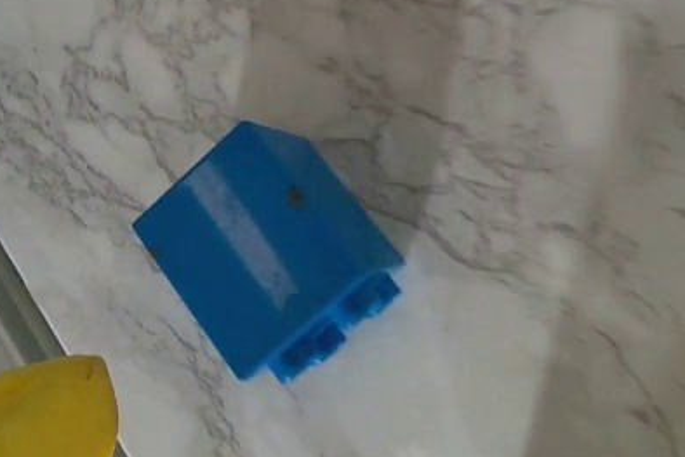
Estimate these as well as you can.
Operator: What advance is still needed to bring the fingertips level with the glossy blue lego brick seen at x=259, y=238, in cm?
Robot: 3.8 centimeters.
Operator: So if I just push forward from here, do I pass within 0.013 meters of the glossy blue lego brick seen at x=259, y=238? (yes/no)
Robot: no
